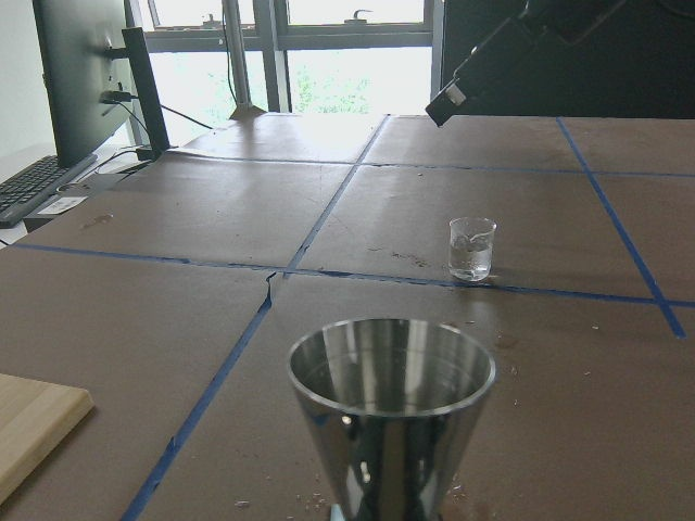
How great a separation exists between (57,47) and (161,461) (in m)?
0.731

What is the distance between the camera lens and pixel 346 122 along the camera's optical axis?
1221 mm

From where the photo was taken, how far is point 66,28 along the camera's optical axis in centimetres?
82.7

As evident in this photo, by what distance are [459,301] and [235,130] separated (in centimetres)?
83.2

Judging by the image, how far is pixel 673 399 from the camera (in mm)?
395

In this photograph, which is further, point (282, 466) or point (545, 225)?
point (545, 225)

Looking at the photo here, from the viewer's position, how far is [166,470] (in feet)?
1.165

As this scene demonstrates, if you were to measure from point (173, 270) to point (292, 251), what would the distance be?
0.146m

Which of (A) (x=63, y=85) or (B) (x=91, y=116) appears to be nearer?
(A) (x=63, y=85)

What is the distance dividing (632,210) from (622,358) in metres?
0.353

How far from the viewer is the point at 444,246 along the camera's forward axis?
0.638m

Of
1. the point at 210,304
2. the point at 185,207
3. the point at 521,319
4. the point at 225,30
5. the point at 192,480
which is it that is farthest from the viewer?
the point at 225,30

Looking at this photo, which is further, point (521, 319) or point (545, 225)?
point (545, 225)

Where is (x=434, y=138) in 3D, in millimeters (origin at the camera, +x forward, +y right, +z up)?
(1072, 184, 265)

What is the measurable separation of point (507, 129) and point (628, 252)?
58.0cm

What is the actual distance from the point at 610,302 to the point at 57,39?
0.877 m

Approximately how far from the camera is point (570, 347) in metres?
0.456

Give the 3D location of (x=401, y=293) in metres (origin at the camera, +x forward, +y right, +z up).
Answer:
(0.546, 0.057, -0.033)

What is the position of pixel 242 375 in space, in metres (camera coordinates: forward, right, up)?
(0.440, -0.092, -0.097)

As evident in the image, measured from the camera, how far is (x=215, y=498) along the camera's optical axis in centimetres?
33.4

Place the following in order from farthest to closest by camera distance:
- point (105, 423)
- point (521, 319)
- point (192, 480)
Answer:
point (521, 319)
point (105, 423)
point (192, 480)

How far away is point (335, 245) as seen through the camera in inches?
25.65

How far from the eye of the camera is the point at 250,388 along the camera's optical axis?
0.425m
